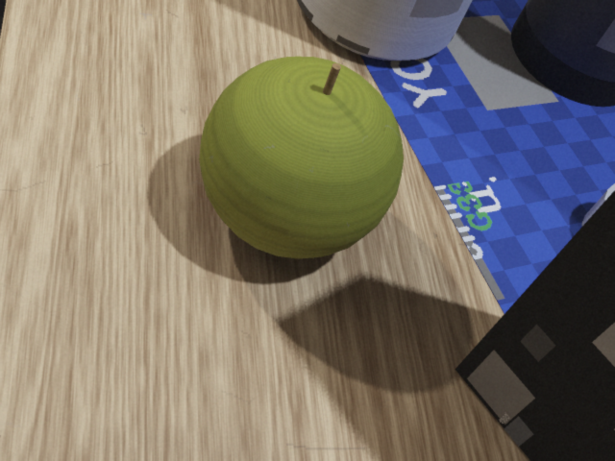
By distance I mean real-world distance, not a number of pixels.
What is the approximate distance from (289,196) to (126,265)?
0.06 meters

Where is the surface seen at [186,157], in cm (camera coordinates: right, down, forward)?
(-4.2, -2.5, 28.4)

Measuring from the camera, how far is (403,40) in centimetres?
32.6

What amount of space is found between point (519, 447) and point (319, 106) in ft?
0.39

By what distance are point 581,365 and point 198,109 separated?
161 millimetres

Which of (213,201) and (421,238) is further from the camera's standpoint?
(421,238)

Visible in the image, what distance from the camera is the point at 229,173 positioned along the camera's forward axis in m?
0.23

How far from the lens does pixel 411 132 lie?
320 millimetres

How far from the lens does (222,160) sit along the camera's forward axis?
0.772 feet

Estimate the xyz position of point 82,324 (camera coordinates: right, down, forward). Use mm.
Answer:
(-66, 27, 237)

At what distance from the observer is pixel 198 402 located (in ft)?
0.76

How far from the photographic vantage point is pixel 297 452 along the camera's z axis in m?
0.23

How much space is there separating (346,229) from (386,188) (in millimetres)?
17

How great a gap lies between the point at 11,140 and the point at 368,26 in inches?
5.58

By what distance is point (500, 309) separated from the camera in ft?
0.92

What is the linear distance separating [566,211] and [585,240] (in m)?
0.12

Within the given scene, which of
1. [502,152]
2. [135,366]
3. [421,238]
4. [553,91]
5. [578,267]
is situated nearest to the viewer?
[578,267]

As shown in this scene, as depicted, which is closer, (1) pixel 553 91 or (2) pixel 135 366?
(2) pixel 135 366

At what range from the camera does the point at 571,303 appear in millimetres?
211

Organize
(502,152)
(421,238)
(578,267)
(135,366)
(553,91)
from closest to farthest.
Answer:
(578,267), (135,366), (421,238), (502,152), (553,91)

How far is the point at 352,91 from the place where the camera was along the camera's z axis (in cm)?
23.8

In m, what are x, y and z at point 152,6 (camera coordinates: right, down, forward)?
(-0.062, -0.089, 0.325)
